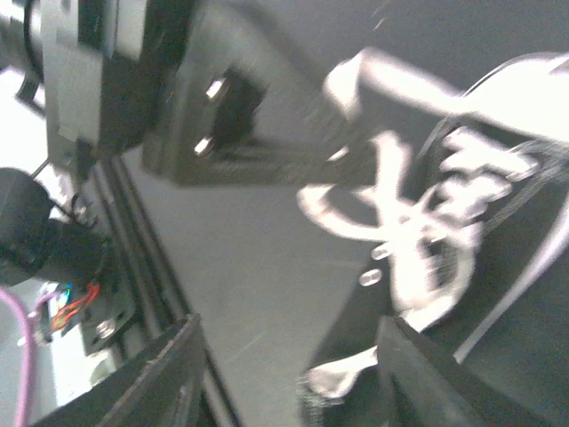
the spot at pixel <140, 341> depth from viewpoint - 313mm
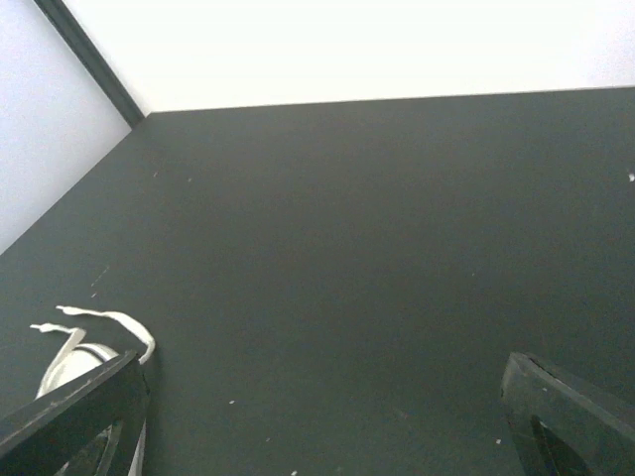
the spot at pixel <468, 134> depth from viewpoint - 436mm
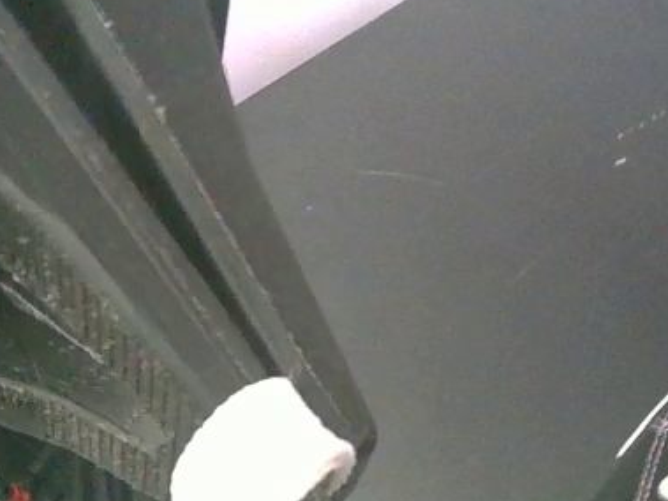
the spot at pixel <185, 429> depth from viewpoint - 70mm
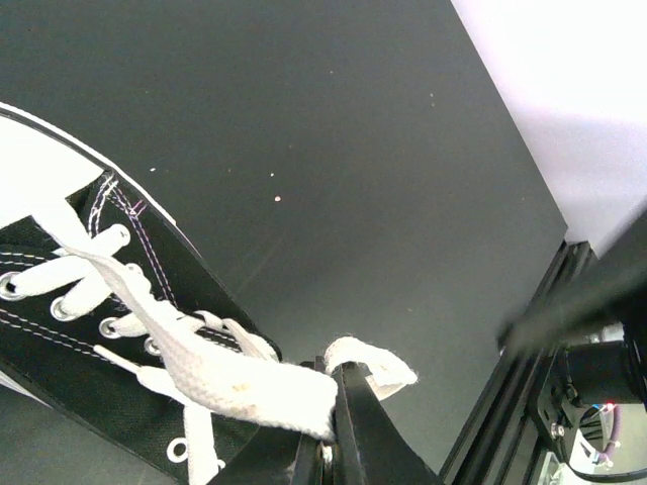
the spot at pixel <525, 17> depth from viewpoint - 594mm
